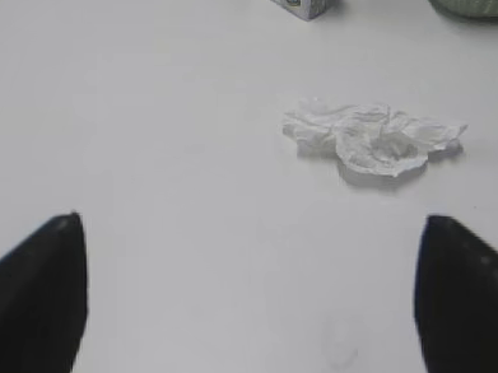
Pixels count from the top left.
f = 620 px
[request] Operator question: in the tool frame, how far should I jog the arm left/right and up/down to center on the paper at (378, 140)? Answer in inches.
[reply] right 3.6 in / down 4.1 in
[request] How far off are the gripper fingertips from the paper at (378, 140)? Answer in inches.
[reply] 12.5 in
